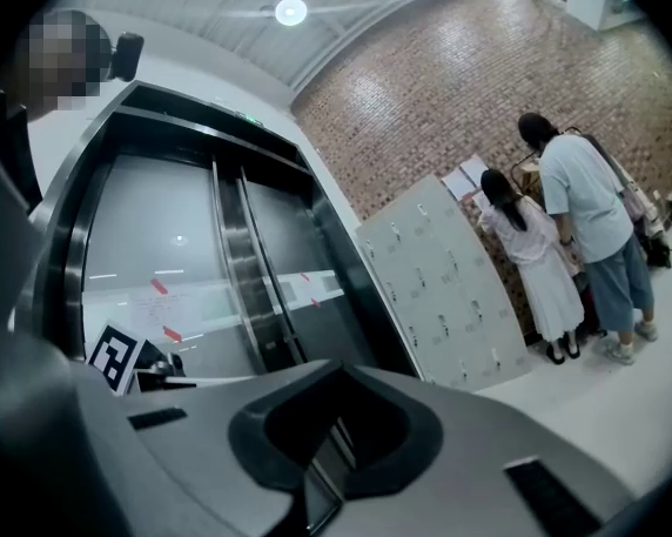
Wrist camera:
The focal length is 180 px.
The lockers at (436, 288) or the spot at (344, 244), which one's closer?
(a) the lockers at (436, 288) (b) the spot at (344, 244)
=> (a) the lockers at (436, 288)
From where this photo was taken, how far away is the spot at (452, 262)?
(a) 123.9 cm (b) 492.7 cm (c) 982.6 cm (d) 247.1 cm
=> (a) 123.9 cm
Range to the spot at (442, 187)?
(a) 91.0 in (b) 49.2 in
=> (b) 49.2 in
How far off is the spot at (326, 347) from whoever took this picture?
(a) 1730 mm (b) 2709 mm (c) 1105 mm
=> (c) 1105 mm
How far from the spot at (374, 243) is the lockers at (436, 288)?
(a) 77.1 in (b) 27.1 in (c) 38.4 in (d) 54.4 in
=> (b) 27.1 in
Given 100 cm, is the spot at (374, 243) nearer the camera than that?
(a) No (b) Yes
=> (a) No
